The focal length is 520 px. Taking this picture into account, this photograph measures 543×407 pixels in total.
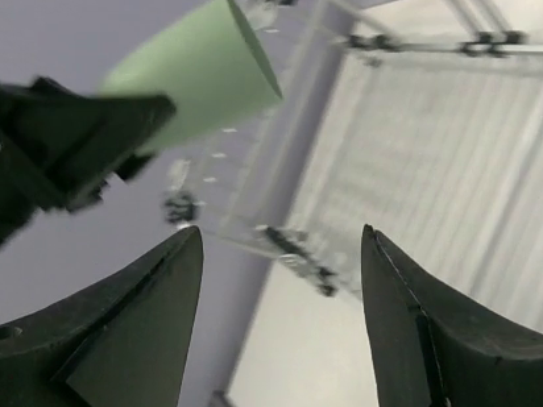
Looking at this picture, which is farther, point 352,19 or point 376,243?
point 352,19

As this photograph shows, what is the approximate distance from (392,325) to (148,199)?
0.750 m

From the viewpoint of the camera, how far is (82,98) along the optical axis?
0.301 metres

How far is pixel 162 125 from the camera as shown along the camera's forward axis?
12.18 inches

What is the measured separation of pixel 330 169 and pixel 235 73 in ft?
1.722

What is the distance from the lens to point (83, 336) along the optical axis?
3.01 inches

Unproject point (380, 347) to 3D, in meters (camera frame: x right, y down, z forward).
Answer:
(0.023, 0.031, 0.111)

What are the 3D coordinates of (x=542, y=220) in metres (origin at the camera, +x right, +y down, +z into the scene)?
(0.255, 0.016, 0.473)

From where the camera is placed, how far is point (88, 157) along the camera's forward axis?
0.305 m

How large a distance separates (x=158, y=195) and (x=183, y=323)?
70.9 cm

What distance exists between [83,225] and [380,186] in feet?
1.443

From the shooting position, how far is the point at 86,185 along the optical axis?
30.8cm

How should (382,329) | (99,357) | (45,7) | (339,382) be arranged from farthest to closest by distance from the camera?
1. (45,7)
2. (339,382)
3. (382,329)
4. (99,357)

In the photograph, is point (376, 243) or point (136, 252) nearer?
point (376, 243)

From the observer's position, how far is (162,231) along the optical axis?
833 mm

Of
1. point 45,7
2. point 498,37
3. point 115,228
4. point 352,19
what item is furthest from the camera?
point 352,19

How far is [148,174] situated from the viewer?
2.655 ft

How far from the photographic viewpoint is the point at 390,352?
100mm

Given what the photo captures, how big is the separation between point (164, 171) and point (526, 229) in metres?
0.535

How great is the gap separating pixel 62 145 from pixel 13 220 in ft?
0.232

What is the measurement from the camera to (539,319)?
0.449 metres

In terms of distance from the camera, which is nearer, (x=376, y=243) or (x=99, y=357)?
(x=99, y=357)

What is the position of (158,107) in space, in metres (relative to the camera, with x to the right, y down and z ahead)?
(-0.066, -0.056, 0.303)
